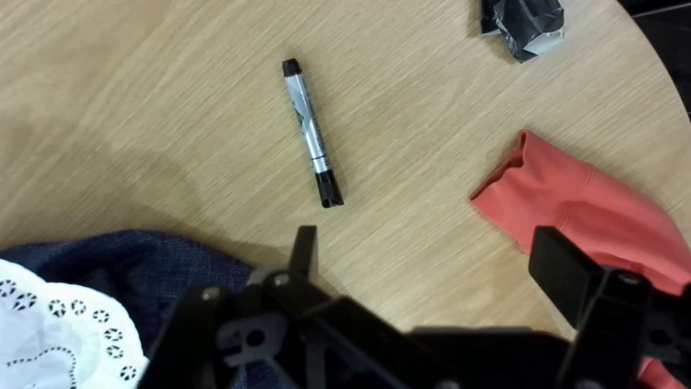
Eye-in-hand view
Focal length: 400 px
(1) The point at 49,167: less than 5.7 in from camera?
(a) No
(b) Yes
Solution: a
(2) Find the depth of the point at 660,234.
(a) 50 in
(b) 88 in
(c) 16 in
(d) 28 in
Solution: c
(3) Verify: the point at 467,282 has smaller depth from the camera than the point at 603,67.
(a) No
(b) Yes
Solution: a
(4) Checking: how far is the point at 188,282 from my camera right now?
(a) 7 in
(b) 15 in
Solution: b
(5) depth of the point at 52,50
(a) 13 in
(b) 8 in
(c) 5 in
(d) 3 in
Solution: a
